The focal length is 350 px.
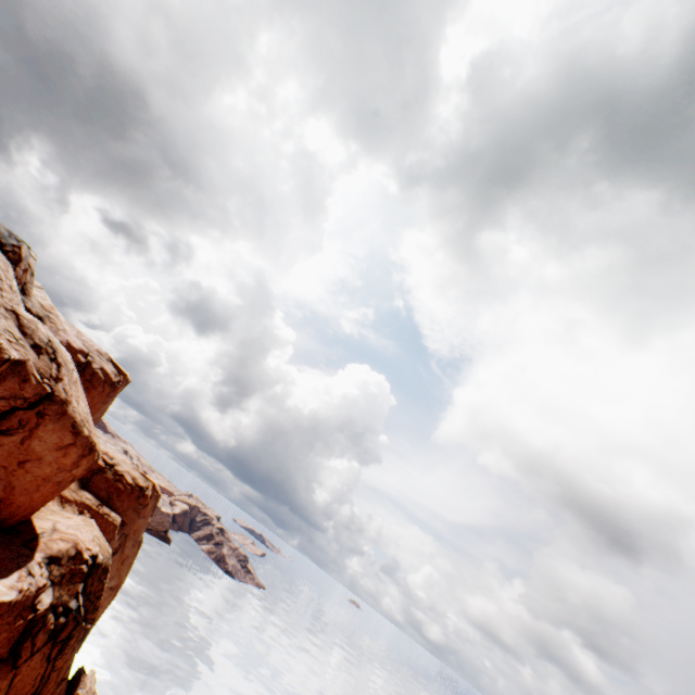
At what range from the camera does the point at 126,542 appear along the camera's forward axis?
46.0 metres

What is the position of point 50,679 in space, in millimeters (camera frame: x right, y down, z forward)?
(-20833, 23271, 24375)

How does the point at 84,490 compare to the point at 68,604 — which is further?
the point at 84,490

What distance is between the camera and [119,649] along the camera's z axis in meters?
49.0

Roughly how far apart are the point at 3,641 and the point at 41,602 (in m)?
2.46

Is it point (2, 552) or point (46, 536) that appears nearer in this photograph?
point (2, 552)

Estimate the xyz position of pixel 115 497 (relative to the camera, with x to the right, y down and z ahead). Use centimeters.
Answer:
(-2900, 1881, 4347)

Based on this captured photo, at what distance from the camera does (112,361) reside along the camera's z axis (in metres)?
38.3

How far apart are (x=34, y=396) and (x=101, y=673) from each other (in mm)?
41714

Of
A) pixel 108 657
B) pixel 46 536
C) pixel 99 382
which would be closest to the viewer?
pixel 46 536

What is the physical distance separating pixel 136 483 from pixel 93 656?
21.7 meters

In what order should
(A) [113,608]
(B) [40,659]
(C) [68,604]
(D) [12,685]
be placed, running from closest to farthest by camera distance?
(D) [12,685]
(B) [40,659]
(C) [68,604]
(A) [113,608]

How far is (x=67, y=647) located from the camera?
25031mm

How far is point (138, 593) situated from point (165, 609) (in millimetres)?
6326

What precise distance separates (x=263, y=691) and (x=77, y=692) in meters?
44.6

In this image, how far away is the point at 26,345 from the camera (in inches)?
981

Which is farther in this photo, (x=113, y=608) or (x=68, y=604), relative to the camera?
(x=113, y=608)

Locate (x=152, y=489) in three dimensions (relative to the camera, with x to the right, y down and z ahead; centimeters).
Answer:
(-2819, 2049, 5025)

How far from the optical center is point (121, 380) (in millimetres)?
38531

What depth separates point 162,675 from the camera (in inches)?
1967

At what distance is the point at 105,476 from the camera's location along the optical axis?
142 feet

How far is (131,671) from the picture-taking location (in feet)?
153

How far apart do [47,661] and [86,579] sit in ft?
16.3
